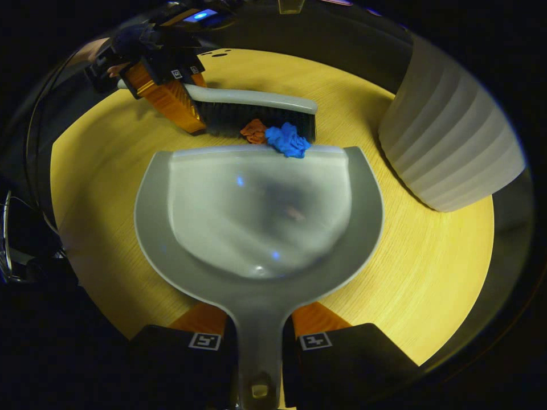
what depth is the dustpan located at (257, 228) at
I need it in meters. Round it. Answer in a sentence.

The camera sees the dustpan located at (257, 228) at a depth of 0.16 meters.

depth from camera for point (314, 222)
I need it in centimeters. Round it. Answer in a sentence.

The z-distance from the camera to point (314, 222) is 17 centimeters.

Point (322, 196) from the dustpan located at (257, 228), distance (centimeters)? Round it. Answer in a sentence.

The estimated distance from the dustpan located at (257, 228) to point (322, 196) is 7 centimeters.

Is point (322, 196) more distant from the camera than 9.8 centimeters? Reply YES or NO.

YES

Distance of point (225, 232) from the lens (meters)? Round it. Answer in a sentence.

The range from the camera to point (225, 232) is 0.16 meters.

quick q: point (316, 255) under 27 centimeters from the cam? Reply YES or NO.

YES

